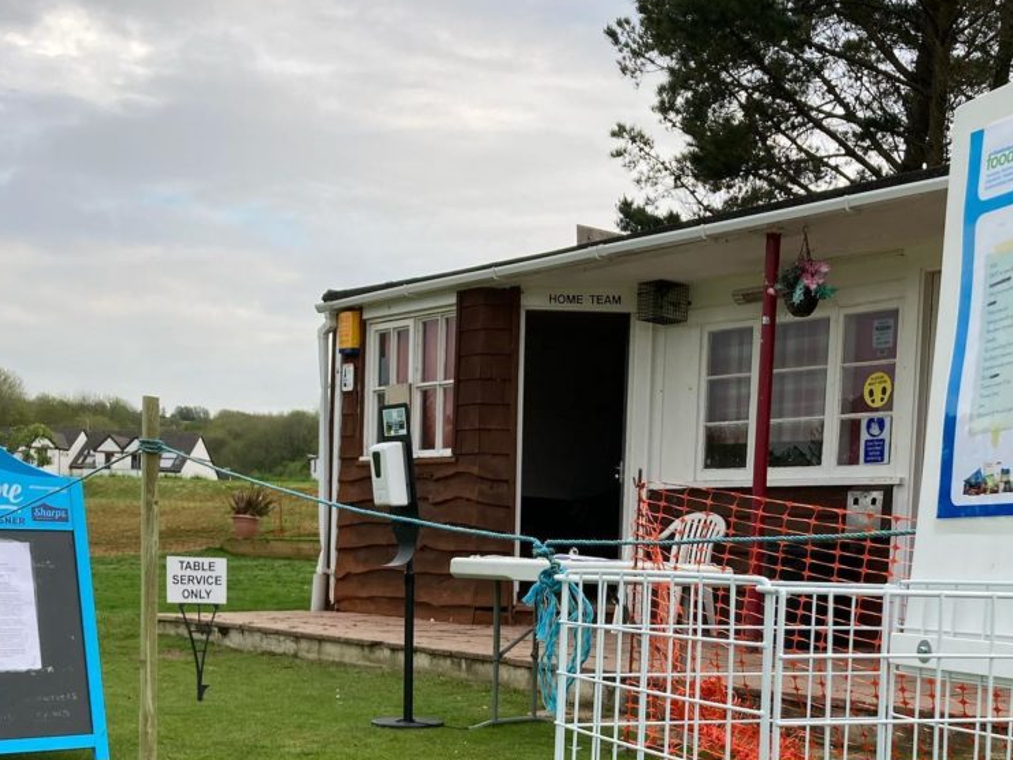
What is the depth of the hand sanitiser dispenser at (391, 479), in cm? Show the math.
Edge pixels: (385, 441), (393, 509)
Real span ≈ 35.4 cm
Apparent span = √((393 − 385)² + (509 − 441)²) = 68 px
Focal length ≈ 1210 px
Depth = focal length × real span ÷ apparent span = 1210 × 35.4 ÷ 68 = 629.9 cm
